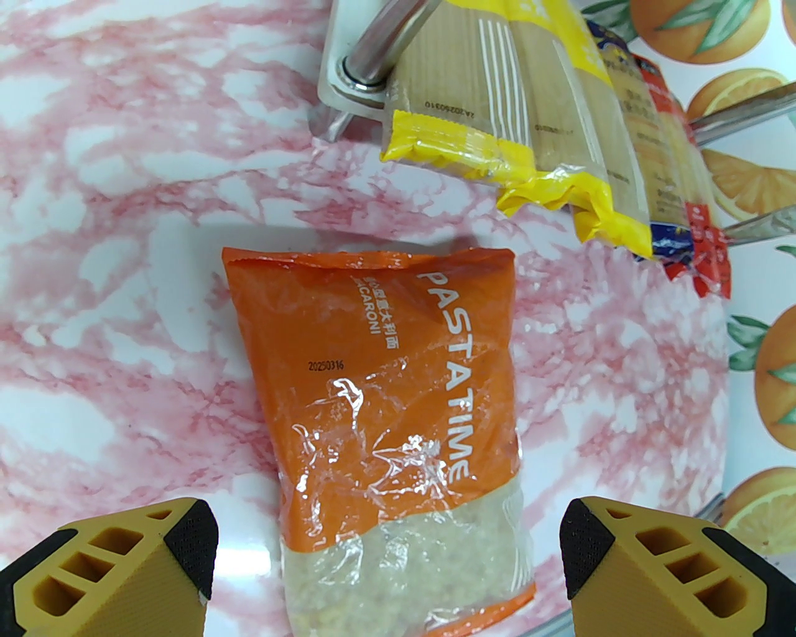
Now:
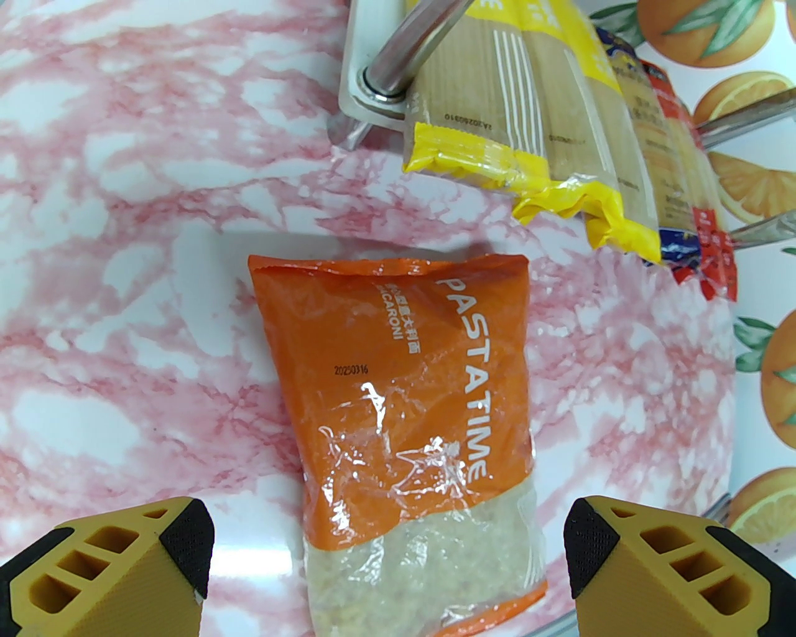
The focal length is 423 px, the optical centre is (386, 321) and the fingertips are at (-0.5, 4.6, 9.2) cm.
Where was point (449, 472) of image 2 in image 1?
[429, 472]
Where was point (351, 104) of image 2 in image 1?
[329, 93]
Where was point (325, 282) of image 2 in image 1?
[301, 275]
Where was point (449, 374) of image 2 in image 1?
[429, 371]
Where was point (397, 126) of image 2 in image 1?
[377, 116]
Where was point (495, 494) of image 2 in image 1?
[478, 495]
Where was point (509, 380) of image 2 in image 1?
[492, 377]
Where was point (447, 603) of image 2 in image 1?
[430, 607]
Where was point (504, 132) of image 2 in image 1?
[487, 120]
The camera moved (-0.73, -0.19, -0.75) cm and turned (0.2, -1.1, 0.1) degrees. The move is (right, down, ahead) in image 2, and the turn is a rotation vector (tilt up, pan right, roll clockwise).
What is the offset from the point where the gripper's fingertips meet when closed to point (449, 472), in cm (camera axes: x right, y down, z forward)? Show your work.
In image 1: (429, 472)
Lens distortion: too large to triangulate
Depth ≈ 21.9 cm
Right of the camera ≈ 3.5 cm
Down from the camera ≈ 8.3 cm
Offset = (right, down, depth) - fingertips = (3.5, 8.3, 21.9) - (-0.5, 4.6, 9.2) = (4.0, 3.7, 12.7) cm
Between the fingers? no
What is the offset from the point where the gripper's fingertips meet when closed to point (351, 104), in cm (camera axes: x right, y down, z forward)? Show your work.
In image 1: (329, 93)
Lens distortion: too large to triangulate
Depth ≈ 20.6 cm
Right of the camera ≈ -1.9 cm
Down from the camera ≈ -11.8 cm
Offset = (right, down, depth) - fingertips = (-1.9, -11.8, 20.6) - (-0.5, 4.6, 9.2) = (-1.4, -16.4, 11.4) cm
Between the fingers? no
